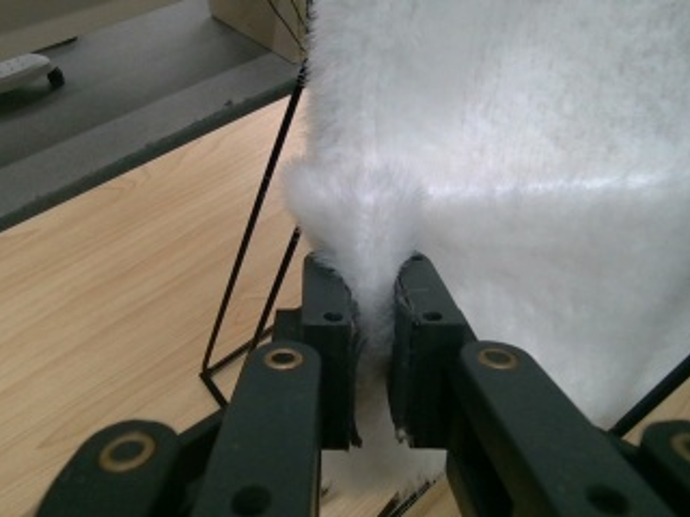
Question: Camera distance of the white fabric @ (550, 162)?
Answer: Maybe 109 millimeters.

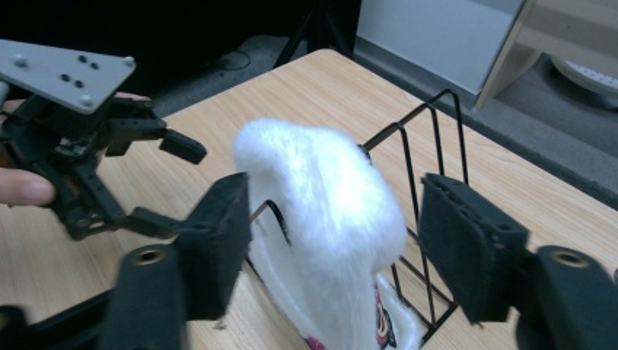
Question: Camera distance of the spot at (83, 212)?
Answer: Maybe 213 millimeters.

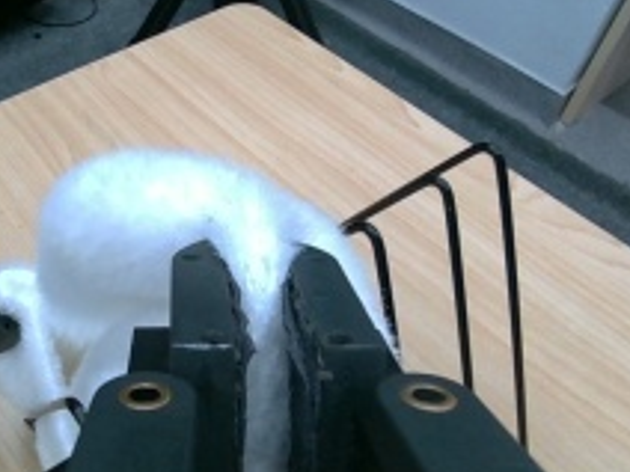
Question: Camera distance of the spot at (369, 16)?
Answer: Maybe 1669 millimeters.

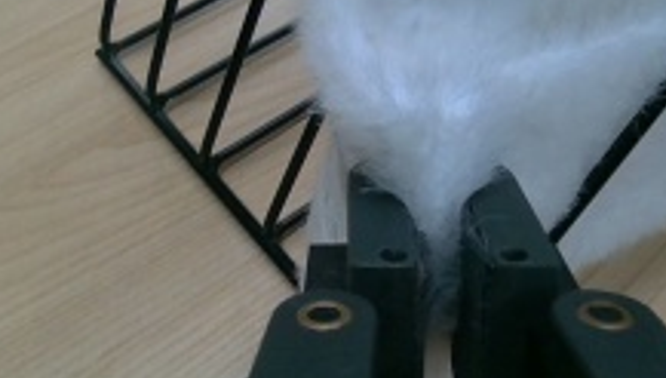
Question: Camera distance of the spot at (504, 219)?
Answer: Maybe 86 millimeters.

